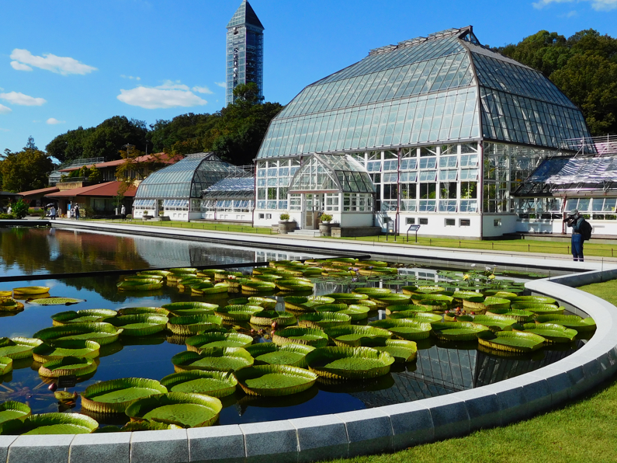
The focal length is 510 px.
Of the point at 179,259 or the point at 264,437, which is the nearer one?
the point at 264,437

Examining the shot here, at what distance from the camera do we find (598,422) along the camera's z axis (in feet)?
18.9

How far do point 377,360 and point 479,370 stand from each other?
1578mm

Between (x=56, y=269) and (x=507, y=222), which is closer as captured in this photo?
(x=56, y=269)

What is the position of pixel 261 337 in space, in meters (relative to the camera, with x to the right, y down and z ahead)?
(-0.88, 1.95, 9.53)

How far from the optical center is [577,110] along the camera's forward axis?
145 ft

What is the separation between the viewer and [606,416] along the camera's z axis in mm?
5922

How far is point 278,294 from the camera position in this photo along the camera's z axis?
13.8 m

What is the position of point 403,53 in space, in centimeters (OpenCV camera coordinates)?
(889, -1667, 4756)

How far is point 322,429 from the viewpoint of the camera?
492 centimetres

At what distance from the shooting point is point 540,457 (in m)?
4.97

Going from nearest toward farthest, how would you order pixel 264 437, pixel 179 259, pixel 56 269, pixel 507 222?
pixel 264 437, pixel 56 269, pixel 179 259, pixel 507 222

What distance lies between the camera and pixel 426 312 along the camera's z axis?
10689 millimetres

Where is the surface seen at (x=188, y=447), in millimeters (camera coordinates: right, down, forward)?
(-1058, 1890, 4567)

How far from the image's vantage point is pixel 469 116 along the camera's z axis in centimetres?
3508

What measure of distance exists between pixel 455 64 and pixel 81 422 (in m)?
39.2

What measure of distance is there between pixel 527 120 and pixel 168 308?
115 feet

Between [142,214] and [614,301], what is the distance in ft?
208

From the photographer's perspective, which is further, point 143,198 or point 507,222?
point 143,198

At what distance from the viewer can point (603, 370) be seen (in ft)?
23.5

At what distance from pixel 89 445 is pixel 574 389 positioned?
5.67 meters

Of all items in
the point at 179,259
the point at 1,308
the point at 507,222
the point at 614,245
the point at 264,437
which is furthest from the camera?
the point at 507,222

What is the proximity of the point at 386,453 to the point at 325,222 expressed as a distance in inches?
1270
